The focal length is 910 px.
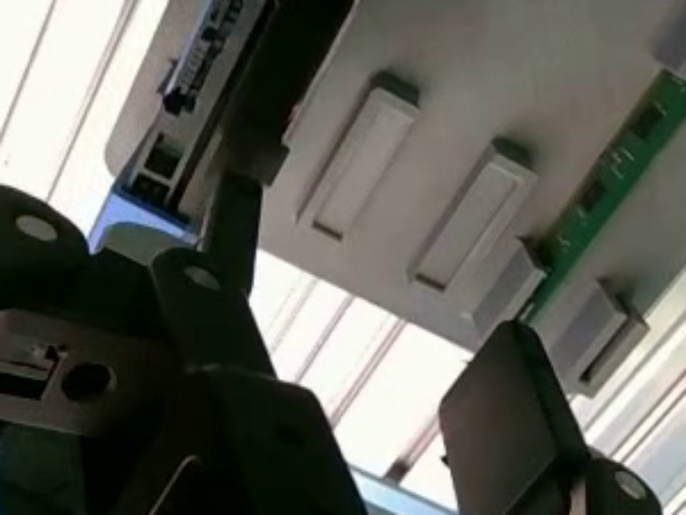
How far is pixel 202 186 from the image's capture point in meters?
0.171

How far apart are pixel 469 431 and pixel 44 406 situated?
0.074m

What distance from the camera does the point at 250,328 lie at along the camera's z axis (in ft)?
0.358

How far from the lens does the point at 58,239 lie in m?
0.107

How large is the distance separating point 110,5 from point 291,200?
0.088 metres

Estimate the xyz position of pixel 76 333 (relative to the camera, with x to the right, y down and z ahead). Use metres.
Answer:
(-0.030, 0.008, 0.099)

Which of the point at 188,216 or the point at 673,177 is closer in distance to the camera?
the point at 188,216

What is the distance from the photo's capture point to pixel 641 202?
33.2 centimetres

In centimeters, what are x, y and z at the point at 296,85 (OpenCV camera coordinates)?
(-0.8, -3.0, 16.4)

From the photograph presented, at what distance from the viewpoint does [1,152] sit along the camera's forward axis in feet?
1.066

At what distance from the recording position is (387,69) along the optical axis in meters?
0.307

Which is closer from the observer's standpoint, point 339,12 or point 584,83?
point 339,12

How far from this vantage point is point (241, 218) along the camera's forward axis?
143 millimetres

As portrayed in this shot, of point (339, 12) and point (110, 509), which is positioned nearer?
point (110, 509)

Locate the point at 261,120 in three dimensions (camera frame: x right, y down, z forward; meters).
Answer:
(-0.015, -0.024, 0.166)

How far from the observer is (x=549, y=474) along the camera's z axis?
125 millimetres

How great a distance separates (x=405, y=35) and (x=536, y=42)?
43mm

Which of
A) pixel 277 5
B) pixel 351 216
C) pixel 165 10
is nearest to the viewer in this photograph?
pixel 277 5

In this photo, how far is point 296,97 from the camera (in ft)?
0.541

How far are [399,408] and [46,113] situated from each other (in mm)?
178

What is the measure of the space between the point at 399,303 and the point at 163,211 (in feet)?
0.603

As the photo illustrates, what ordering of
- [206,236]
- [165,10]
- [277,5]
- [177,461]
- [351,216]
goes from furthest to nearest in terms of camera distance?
[351,216]
[165,10]
[277,5]
[206,236]
[177,461]

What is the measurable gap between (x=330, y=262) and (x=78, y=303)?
23.3cm
